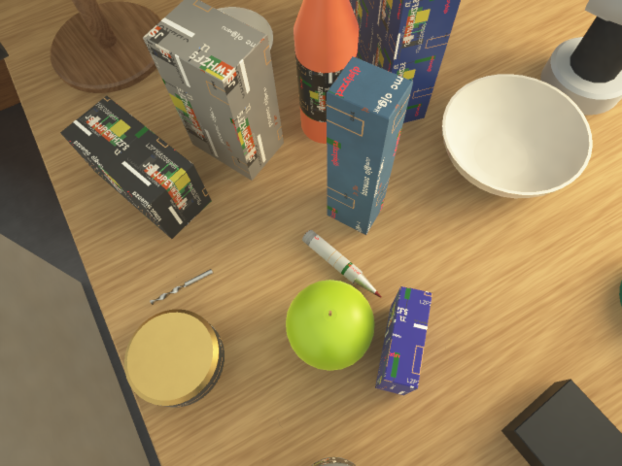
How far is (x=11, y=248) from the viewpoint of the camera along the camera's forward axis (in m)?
1.089

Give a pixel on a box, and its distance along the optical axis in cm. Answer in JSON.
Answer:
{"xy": [404, 342], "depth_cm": 37.0}

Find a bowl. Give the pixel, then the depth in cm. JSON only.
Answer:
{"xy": [516, 136], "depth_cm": 52.5}

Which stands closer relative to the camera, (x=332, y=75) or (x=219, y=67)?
(x=219, y=67)

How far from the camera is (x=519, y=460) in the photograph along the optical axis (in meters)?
0.398

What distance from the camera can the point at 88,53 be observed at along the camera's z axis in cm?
58.4

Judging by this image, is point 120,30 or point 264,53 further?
point 120,30

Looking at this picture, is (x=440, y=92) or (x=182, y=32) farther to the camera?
(x=440, y=92)

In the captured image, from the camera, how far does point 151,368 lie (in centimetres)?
40.5

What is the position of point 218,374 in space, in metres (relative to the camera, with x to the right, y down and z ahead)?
(-0.085, 0.130, 0.421)

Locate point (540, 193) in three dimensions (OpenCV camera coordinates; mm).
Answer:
(222, -38, 444)

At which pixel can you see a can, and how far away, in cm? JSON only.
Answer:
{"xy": [174, 358], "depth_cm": 40.8}

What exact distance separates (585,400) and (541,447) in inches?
2.21

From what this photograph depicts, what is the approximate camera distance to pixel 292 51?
593 mm

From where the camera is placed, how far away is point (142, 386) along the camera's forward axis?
1.310ft

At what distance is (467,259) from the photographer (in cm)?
47.3

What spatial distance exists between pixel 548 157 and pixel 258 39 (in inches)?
13.28

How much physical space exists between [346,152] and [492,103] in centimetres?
25.0

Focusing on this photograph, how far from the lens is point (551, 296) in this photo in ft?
1.491

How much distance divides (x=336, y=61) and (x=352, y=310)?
224mm
